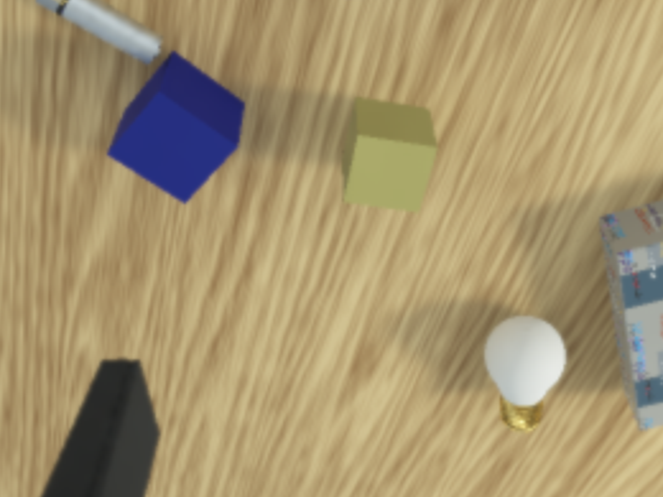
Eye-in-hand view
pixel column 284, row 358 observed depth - 0.480 metres
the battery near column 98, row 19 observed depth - 0.335 metres
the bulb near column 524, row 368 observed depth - 0.427 metres
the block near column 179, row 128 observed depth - 0.337 metres
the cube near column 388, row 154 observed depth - 0.350 metres
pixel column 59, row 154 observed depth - 0.391 metres
